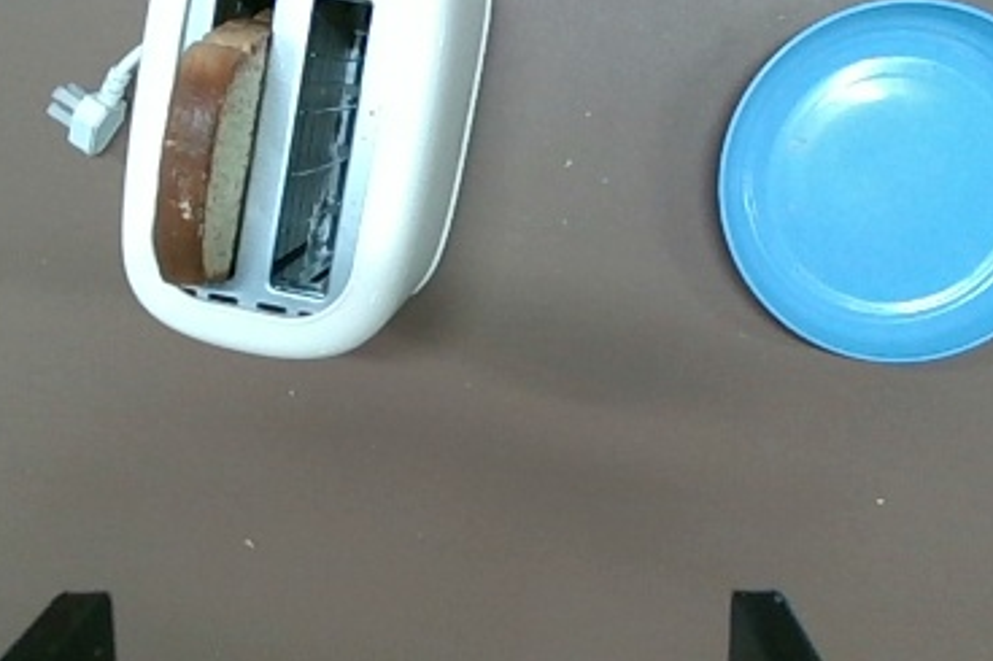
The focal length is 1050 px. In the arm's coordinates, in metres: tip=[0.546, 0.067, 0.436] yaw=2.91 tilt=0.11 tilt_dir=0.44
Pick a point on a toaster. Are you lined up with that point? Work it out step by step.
Toaster: pixel (430, 20)
Going straight down, the gripper lands at: (541, 205)
Gap right in the image ≈ -0.038 m
Gap up in the image ≈ 0.101 m
Image right, in the arm's axes = (cos(yaw), sin(yaw)) = (cos(2.91), sin(2.91)) = (-0.973, 0.230)
Image up, in the arm's axes = (-sin(yaw), cos(yaw)) = (-0.230, -0.973)
Move = gap right × image right + gap up × image up = -0.038 × (-0.973, 0.230) + 0.101 × (-0.230, -0.973) = (0.014, -0.107) m
New position = tip + move = (0.546, 0.067) + (0.014, -0.107) = (0.560, -0.040) m
Length of the move = √(0.014² + (-0.107)²) = 0.108 m
Lined up (within 0.02 m)? 0.108 ≥ 0.02, so no
